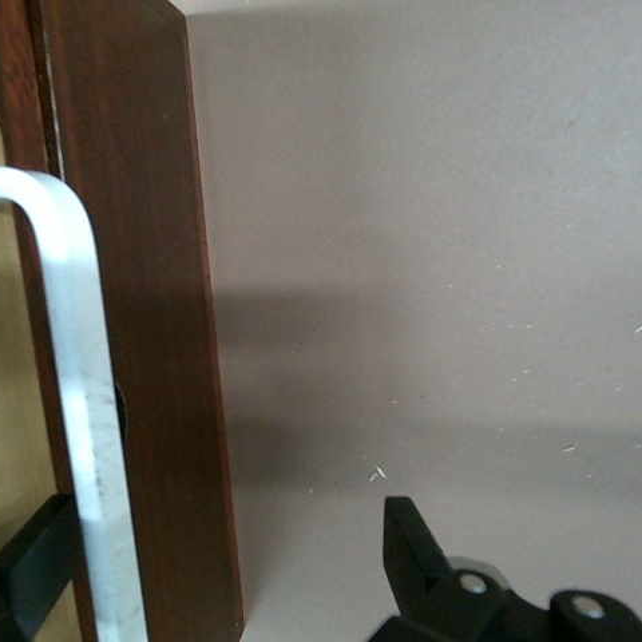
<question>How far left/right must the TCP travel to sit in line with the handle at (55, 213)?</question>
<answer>3.7 cm left</answer>
